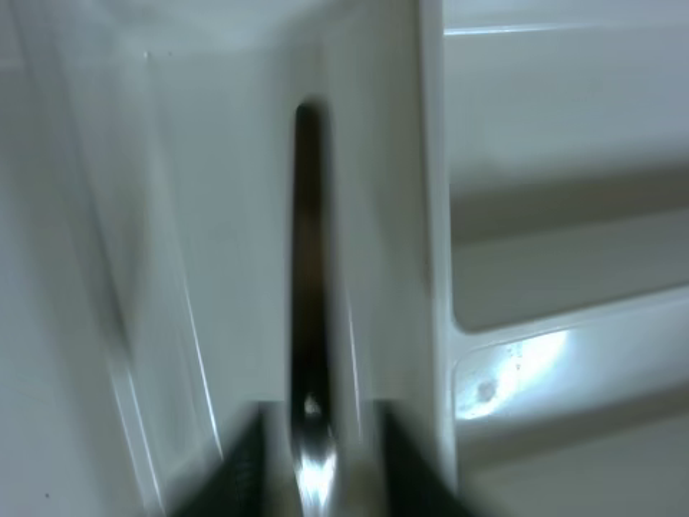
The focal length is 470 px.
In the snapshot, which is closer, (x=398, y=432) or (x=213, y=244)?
(x=398, y=432)

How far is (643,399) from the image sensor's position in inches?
8.66

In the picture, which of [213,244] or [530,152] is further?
[530,152]

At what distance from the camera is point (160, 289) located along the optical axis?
0.15 meters

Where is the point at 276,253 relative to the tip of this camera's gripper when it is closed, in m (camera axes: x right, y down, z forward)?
(-0.019, -0.036, 0.059)

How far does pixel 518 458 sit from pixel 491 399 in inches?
1.27

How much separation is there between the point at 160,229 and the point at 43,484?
0.318 feet

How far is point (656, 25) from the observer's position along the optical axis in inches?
6.75

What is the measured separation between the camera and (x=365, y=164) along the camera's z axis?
135 mm

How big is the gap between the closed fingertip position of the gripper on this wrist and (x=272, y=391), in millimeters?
76

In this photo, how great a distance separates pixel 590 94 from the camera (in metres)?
0.17

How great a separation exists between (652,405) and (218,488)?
232mm

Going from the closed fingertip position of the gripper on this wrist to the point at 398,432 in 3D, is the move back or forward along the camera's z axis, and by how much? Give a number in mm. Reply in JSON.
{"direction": "back", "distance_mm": 18}

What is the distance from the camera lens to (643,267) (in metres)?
0.16

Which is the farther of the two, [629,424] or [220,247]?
[629,424]

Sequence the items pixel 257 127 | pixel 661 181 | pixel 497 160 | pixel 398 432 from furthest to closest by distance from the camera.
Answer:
pixel 661 181
pixel 497 160
pixel 257 127
pixel 398 432

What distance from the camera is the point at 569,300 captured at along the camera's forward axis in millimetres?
142

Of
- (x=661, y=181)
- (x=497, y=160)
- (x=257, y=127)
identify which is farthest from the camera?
(x=661, y=181)

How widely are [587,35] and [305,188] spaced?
11.5 centimetres

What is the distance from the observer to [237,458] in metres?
0.07

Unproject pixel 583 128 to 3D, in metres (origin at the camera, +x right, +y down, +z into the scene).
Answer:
(0.088, -0.048, 0.173)

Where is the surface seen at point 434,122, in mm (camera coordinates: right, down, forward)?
(22, -34, 118)

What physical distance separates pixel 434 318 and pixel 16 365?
12.9 cm

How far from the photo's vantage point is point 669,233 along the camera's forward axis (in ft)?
0.58

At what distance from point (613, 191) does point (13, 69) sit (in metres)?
0.20

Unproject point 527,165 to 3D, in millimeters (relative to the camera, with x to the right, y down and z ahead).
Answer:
(66, -34, 171)

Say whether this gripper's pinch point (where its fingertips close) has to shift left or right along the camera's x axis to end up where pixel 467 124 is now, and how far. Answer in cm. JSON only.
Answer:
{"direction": "right", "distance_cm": 4.6}
